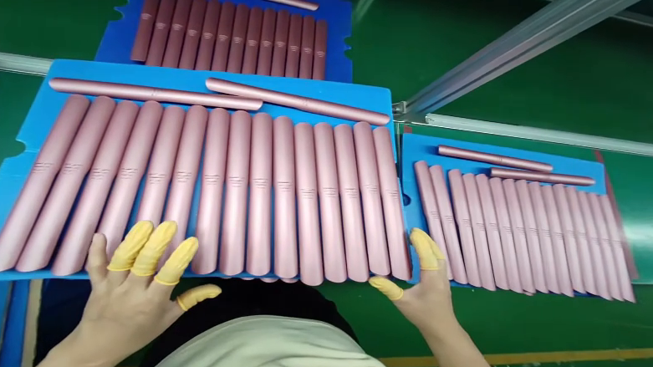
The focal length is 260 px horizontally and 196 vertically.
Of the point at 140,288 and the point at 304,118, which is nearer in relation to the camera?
the point at 140,288

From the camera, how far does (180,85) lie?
1.028 ft

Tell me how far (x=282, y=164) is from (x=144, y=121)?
19.4 centimetres

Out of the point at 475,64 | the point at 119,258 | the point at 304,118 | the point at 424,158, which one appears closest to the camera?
the point at 119,258

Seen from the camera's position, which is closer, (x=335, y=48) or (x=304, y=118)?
(x=304, y=118)

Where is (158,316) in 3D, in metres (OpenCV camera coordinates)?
(-0.142, 0.150, 0.209)

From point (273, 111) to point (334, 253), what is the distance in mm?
258

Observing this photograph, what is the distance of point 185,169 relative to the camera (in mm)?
296

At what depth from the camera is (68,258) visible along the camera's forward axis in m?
0.224

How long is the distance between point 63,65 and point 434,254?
56.7 cm

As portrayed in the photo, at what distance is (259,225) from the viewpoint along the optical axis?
11.91 inches

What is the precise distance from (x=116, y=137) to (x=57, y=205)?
119mm

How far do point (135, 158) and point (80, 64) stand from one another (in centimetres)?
19.2

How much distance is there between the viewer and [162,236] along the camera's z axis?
0.207 metres

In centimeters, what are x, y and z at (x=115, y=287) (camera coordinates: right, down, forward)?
(-17.4, 11.5, 19.6)

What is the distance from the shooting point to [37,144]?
0.246m

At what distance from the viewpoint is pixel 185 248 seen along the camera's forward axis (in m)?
0.209

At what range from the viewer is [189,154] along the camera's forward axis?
0.996 ft

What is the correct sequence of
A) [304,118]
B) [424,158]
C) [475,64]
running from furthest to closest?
[424,158] > [475,64] > [304,118]

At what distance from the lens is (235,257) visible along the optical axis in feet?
0.929

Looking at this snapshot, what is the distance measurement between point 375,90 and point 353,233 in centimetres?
28.6

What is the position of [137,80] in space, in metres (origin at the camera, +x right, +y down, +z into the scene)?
(-0.245, -0.179, 0.299)
